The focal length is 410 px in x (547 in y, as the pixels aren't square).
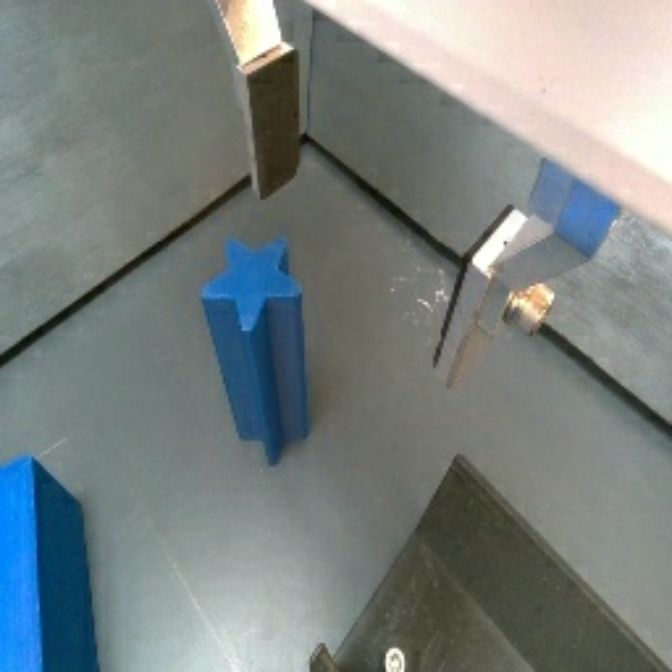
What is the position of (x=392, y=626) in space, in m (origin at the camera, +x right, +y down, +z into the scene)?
(0.032, 0.106, 0.200)

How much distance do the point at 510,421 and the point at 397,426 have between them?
0.072 m

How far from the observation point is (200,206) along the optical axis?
342 millimetres

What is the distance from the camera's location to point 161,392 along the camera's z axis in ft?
0.879

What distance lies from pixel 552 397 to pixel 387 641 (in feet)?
0.524

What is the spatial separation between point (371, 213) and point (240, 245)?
7.20 inches

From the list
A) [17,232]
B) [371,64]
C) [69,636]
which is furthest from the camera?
[371,64]

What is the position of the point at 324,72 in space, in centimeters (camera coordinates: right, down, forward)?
(-0.4, -18.3, 37.4)

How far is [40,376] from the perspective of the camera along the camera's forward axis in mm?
273

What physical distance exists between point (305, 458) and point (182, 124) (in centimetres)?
22.5

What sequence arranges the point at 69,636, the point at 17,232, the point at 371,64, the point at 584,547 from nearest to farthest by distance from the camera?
the point at 69,636 < the point at 584,547 < the point at 17,232 < the point at 371,64

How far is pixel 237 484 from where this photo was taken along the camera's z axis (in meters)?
0.240

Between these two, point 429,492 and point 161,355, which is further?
point 161,355

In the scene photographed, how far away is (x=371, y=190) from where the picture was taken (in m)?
0.362

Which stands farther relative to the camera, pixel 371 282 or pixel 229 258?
pixel 371 282

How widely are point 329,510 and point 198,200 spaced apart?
22.1cm

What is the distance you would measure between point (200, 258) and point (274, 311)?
0.168 metres

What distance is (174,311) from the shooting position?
0.299 metres

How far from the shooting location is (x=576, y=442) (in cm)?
25.2

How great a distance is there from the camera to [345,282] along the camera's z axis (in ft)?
1.026

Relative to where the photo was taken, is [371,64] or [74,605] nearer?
[74,605]

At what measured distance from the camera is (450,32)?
0.072 m

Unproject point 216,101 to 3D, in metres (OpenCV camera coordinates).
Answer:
(-0.093, -0.149, 0.341)
